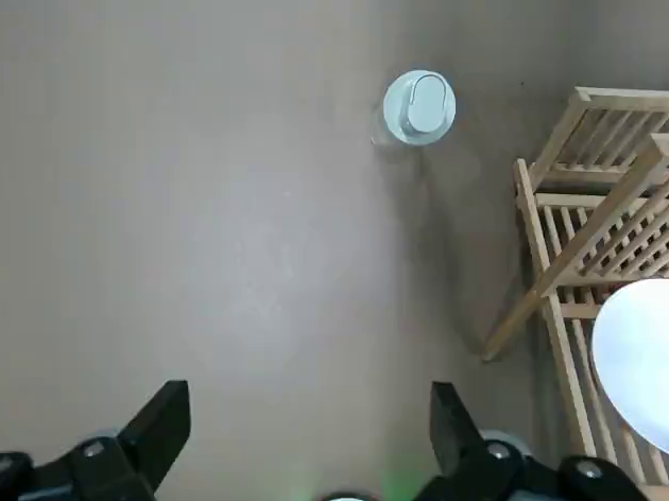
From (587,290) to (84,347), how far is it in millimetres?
720

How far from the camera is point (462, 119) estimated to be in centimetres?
56.8

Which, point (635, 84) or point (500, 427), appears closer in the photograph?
point (635, 84)

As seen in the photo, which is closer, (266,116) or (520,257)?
(266,116)

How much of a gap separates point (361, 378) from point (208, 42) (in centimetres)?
53.4

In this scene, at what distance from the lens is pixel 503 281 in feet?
2.022

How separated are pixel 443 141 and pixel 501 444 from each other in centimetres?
53.0

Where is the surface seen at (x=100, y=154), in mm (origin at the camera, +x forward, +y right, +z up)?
(579, -331, 136)

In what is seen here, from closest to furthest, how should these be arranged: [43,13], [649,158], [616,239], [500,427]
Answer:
[649,158] < [616,239] < [43,13] < [500,427]

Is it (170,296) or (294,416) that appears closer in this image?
(170,296)

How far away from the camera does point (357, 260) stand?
0.612 m

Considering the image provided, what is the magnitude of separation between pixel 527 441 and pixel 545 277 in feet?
1.195

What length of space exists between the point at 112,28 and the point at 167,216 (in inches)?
10.07

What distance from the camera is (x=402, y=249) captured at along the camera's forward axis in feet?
1.993

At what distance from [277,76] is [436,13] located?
0.226m

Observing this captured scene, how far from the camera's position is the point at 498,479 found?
86mm

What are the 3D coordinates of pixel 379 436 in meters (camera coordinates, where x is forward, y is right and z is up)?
(0.672, 0.074, -0.307)

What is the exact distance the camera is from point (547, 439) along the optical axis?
67.0cm

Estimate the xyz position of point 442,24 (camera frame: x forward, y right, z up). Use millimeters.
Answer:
(543, 142, 298)

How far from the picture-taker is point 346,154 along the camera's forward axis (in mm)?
578

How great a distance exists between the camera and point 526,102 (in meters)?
0.564

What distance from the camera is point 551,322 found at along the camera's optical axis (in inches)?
18.21

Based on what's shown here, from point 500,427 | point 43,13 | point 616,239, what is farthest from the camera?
point 500,427
